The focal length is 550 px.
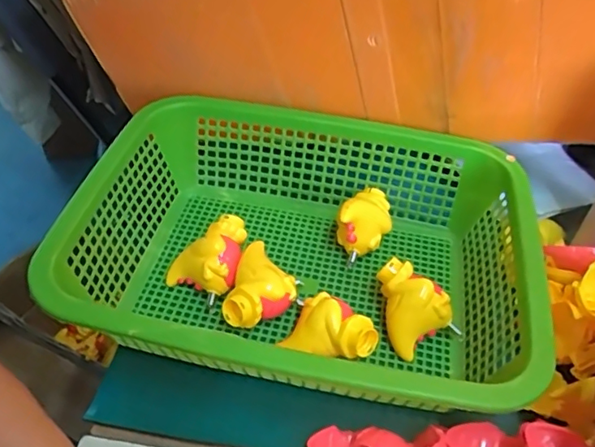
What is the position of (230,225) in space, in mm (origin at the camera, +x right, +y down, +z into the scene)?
(-57, 2, 469)

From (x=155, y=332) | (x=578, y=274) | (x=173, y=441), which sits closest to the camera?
(x=155, y=332)

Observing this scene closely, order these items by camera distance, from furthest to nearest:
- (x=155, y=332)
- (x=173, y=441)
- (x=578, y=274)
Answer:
(x=578, y=274) > (x=173, y=441) > (x=155, y=332)

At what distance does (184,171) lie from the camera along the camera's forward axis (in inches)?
21.51

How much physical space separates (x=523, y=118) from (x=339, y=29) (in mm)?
182

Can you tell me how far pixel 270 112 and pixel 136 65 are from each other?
145 millimetres

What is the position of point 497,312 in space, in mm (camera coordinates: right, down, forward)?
(152, 68, 423)

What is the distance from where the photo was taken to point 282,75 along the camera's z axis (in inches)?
20.91

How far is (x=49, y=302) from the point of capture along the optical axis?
35.6cm

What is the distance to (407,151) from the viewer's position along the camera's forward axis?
1.679 ft

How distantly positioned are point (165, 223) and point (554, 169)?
442 millimetres

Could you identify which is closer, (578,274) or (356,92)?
(578,274)

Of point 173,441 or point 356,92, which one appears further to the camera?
point 356,92

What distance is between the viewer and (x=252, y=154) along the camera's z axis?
543 mm

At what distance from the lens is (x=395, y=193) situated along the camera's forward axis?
1.760 feet

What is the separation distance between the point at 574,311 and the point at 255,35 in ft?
1.165

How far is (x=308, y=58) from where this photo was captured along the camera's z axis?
1.665 ft

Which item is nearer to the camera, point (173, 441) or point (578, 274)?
point (173, 441)

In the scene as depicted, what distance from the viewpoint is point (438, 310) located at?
0.438 metres

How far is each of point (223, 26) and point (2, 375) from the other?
34.0 centimetres

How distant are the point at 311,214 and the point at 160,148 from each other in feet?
0.516

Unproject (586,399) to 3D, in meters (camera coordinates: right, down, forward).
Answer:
(0.197, 0.120, 0.377)

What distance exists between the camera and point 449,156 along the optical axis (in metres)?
0.509
